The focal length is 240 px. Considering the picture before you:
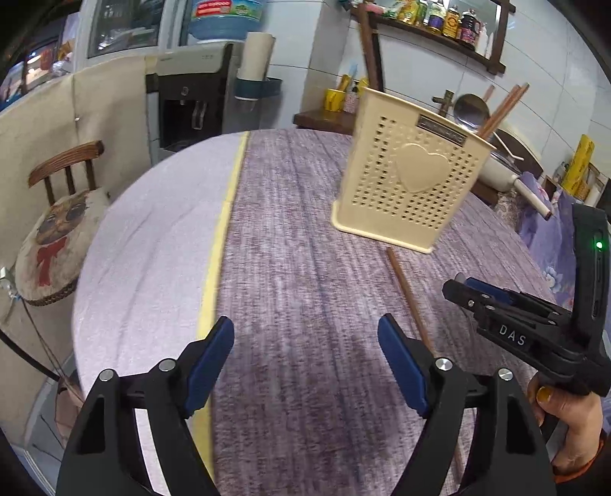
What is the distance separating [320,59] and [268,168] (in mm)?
722

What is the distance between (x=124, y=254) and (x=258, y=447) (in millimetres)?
200

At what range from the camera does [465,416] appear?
12.3cm

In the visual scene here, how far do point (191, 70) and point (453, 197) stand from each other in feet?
2.532

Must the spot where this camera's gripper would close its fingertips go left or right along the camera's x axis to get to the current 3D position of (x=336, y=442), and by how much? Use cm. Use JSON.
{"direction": "right", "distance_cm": 1.9}

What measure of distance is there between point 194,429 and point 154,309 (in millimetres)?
94

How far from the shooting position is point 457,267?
0.255 m

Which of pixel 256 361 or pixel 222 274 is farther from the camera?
pixel 222 274

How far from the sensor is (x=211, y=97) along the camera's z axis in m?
0.548

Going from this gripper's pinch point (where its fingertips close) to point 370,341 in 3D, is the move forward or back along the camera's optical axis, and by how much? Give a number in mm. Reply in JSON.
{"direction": "forward", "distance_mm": 37}

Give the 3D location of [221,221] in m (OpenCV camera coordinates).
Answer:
(-0.089, -0.036, 0.233)

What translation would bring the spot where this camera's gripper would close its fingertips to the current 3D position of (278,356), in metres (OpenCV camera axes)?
(-0.018, 0.033, 0.017)

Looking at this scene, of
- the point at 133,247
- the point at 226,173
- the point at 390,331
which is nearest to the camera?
the point at 390,331

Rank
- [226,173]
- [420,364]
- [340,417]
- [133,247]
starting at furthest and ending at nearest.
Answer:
[226,173] > [133,247] > [340,417] > [420,364]

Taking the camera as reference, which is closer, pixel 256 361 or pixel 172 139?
pixel 256 361

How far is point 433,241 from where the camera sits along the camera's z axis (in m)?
0.252

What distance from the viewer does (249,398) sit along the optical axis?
0.123 meters

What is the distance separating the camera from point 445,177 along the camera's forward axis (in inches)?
7.51

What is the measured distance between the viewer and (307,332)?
0.165 meters

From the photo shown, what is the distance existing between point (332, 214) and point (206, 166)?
209mm

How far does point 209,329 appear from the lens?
150mm

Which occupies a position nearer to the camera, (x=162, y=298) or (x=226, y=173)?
(x=162, y=298)

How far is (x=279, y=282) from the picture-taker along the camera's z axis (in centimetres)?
19.2

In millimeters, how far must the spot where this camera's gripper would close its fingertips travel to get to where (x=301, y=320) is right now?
43

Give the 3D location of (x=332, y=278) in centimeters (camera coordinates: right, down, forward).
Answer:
(2.3, 2.0, 20.7)

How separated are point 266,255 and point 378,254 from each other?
0.116m

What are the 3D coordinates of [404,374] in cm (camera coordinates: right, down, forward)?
(3.9, 4.7, 8.0)
